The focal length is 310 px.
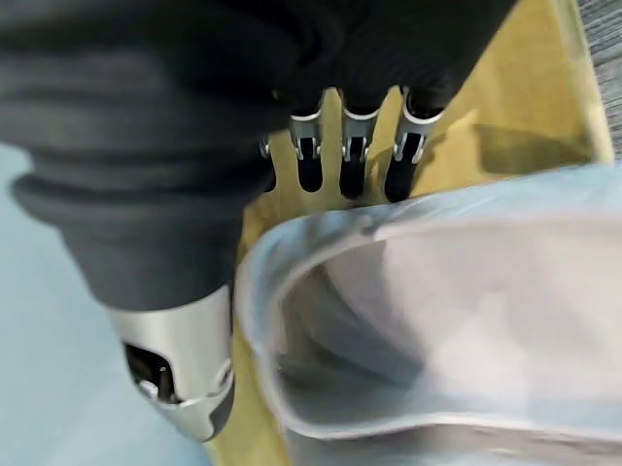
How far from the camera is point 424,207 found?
122 millimetres

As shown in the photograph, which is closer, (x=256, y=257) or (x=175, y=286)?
(x=175, y=286)

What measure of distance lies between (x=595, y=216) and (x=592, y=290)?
1.18 inches

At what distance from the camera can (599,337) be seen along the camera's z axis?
0.120 m

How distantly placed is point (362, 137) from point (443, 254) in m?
0.062

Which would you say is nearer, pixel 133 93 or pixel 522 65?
pixel 133 93

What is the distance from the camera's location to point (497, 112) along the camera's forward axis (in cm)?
13.6

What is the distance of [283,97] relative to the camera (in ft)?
0.208

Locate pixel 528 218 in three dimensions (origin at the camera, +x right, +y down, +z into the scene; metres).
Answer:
(0.090, -0.012, 0.119)

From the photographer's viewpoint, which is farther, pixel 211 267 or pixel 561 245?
pixel 561 245

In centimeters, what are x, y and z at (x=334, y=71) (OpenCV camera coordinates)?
(0.8, -4.0, 6.8)

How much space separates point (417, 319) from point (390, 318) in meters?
0.012

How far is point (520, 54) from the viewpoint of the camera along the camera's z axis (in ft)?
0.411

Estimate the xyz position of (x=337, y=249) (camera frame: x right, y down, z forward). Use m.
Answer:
(0.016, 0.000, 0.120)

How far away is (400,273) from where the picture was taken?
0.141 metres

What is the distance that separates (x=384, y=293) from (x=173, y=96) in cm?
12.7

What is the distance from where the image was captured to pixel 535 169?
0.136 metres

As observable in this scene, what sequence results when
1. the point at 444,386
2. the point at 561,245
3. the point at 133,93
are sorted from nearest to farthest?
the point at 133,93 < the point at 561,245 < the point at 444,386

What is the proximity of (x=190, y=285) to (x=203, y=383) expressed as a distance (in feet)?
0.093

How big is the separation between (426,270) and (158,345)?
0.113 metres

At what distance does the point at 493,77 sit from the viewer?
0.132 m

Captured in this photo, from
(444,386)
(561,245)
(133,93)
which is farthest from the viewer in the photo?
(444,386)

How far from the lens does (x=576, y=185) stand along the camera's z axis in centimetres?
10.6
